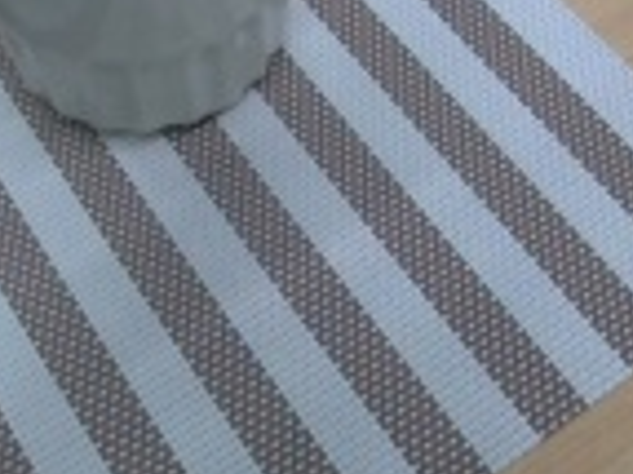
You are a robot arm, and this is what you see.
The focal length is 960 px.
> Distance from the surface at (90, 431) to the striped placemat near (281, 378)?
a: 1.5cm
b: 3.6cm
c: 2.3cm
b
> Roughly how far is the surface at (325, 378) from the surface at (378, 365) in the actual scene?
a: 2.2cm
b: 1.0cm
b
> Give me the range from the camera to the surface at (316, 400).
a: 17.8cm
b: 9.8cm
a
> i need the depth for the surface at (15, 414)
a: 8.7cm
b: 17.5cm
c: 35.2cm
b
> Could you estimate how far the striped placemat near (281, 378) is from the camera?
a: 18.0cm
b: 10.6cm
a
